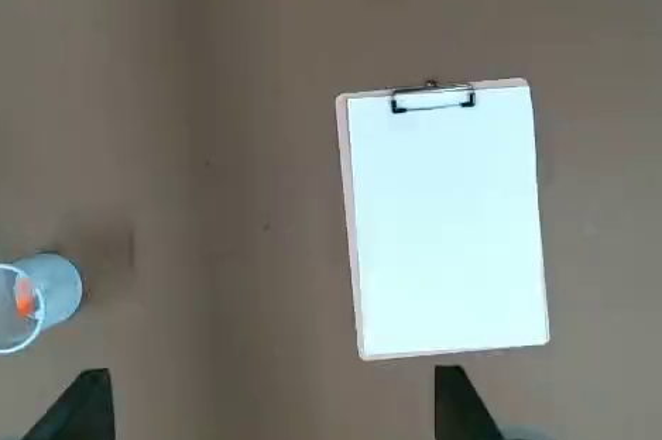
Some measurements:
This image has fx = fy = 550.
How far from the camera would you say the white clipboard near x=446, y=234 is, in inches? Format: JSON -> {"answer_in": 24.8}
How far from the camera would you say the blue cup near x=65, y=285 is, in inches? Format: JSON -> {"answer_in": 23.7}
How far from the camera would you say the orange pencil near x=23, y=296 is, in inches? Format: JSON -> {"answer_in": 23.1}
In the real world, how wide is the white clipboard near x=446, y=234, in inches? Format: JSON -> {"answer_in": 8.7}
